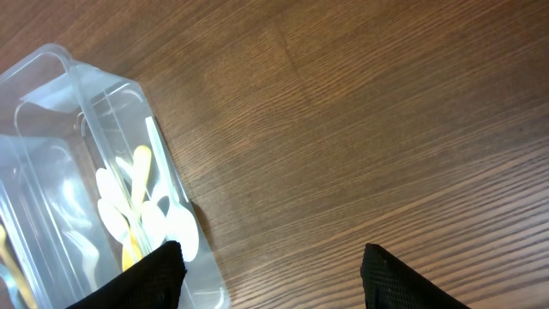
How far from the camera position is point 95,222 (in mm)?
352

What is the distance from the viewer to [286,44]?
0.916ft

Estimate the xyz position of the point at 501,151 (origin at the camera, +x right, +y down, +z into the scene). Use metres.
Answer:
(0.200, -0.002, 0.239)

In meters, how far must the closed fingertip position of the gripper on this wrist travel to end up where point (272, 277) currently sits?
0.23

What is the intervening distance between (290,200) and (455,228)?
0.507 ft

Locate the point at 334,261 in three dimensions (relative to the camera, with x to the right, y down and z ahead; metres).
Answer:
(0.063, 0.109, 0.282)

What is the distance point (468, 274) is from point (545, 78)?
0.18 meters

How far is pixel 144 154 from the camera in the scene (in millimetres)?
317

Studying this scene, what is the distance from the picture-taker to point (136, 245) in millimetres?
322

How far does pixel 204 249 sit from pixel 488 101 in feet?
1.02

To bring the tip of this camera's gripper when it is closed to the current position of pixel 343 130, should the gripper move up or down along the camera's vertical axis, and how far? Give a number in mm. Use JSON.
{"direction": "up", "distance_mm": 57}

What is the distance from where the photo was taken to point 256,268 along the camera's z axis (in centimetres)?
30.4

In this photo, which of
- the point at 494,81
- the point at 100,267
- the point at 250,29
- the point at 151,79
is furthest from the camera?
the point at 100,267

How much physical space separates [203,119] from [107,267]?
0.23 metres

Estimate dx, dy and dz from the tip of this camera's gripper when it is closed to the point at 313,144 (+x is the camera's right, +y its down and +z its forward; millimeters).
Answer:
(42, -44, 185)

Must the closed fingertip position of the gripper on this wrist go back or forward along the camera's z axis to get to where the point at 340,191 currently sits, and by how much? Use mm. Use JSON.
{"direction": "forward", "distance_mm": 181}

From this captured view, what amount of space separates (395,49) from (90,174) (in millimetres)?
376

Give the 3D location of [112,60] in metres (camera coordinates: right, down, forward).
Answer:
(-0.191, -0.112, 0.331)

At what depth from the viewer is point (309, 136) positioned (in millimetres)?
280

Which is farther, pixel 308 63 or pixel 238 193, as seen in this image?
pixel 238 193

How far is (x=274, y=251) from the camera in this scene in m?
0.30

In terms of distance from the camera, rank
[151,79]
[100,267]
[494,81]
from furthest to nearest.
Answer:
[100,267] → [151,79] → [494,81]

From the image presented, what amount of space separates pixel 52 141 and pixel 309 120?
330 millimetres

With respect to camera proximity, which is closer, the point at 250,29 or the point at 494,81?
the point at 494,81

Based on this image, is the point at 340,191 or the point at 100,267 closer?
the point at 340,191

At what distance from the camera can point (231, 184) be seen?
304 mm

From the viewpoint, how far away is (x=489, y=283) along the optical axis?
0.816ft
